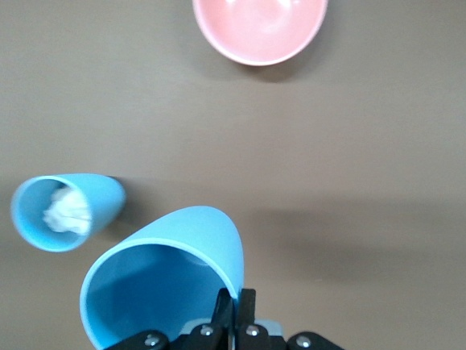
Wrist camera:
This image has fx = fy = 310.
[INFO] the cup near (102, 193) distance from viewpoint (m): 0.35
[INFO] the cup near (102, 193) width, estimated (m): 0.08
[INFO] sensor-to-pink bowl distance (m): 0.36
